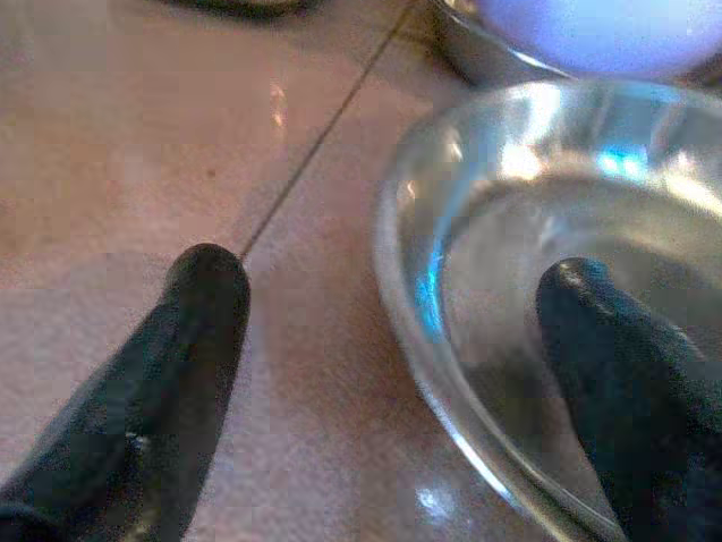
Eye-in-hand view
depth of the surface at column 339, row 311 0.128 m.
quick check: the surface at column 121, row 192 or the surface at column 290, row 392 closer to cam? The surface at column 290, row 392.
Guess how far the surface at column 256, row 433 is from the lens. 0.102 m.
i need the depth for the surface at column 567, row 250 0.145 m.
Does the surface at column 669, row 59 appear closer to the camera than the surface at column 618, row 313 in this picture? No.
